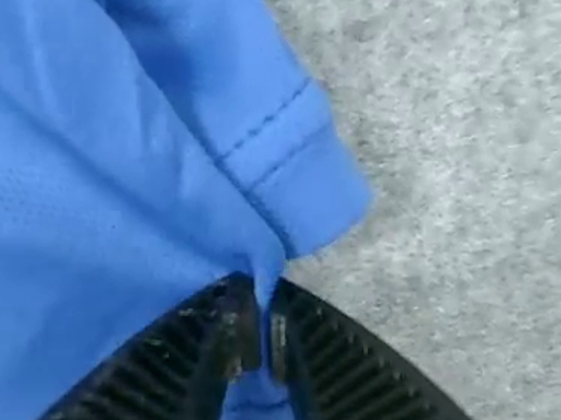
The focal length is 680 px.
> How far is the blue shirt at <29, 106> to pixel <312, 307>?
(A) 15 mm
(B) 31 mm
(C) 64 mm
C
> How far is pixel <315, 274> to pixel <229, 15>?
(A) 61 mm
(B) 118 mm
A
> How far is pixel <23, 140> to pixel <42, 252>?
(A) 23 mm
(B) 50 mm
A
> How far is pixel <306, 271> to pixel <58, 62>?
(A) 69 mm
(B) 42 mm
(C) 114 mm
A
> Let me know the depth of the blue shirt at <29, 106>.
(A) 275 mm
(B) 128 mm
B
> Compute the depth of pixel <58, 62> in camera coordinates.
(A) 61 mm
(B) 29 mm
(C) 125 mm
C
